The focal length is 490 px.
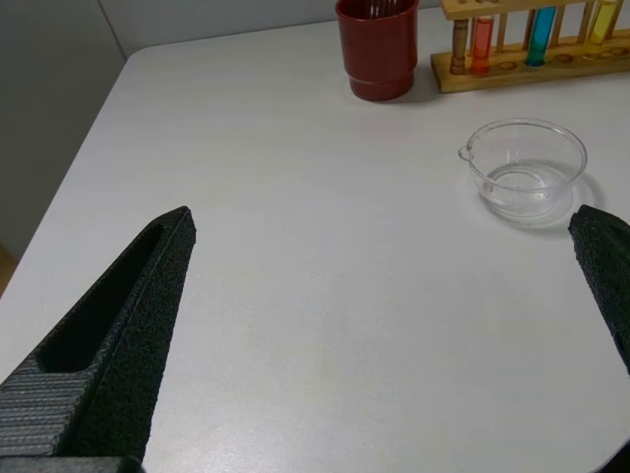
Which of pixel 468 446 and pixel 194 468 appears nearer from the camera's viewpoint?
pixel 468 446

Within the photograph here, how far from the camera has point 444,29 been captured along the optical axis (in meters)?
0.583

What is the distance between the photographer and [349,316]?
1.090 ft

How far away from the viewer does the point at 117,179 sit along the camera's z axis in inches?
19.26

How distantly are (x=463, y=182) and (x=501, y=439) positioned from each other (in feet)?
0.699

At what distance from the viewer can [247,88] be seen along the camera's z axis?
0.565 meters

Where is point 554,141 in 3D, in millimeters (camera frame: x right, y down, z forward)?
(204, -81, 399)

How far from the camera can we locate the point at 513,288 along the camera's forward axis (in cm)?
32.4

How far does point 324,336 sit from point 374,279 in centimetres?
5.6

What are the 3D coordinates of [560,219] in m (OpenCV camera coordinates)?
(0.186, -0.013, 0.356)

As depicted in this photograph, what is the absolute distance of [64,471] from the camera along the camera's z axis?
63 millimetres

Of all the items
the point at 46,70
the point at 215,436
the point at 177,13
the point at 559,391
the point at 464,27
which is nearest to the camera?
the point at 559,391

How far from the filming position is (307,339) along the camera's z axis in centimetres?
32.6

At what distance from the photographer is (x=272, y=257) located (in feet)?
1.251

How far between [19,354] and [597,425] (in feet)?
1.249

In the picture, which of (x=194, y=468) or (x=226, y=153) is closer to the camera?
(x=194, y=468)

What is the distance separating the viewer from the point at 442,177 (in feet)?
1.349

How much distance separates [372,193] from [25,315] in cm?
28.8

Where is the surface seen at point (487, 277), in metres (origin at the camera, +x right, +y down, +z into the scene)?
(0.122, 0.028, 0.333)

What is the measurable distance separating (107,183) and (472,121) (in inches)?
14.11

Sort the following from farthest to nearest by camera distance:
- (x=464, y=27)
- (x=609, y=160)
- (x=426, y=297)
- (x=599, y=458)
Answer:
(x=464, y=27) > (x=609, y=160) > (x=426, y=297) > (x=599, y=458)

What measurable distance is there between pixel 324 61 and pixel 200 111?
0.156m

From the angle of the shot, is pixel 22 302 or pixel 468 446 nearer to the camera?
pixel 468 446
